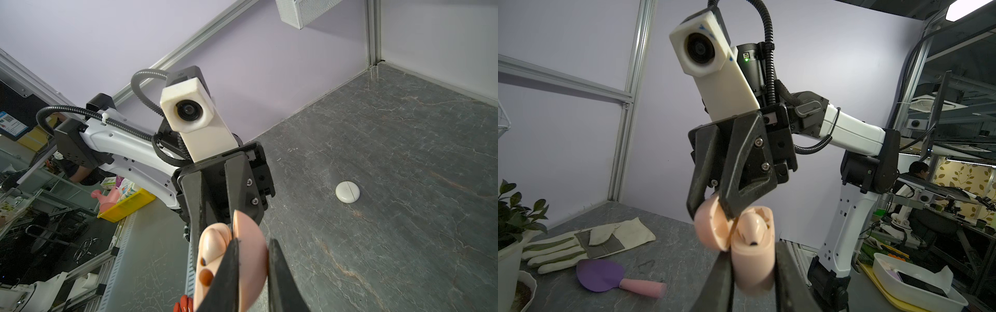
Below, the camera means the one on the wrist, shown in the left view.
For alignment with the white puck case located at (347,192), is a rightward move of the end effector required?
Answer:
yes
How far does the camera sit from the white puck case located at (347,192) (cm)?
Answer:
About 40.3cm.
